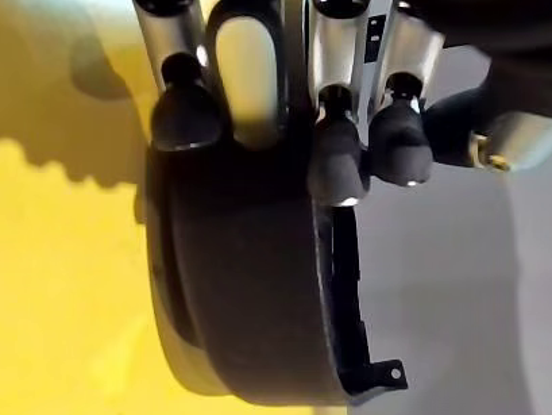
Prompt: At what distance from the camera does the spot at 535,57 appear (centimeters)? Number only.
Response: 6.1

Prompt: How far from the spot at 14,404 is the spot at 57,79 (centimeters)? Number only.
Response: 7.0

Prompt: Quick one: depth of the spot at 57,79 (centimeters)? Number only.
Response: 9.9

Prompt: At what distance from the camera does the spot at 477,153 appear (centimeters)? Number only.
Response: 10.0

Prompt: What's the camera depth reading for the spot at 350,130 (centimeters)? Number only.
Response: 10.0

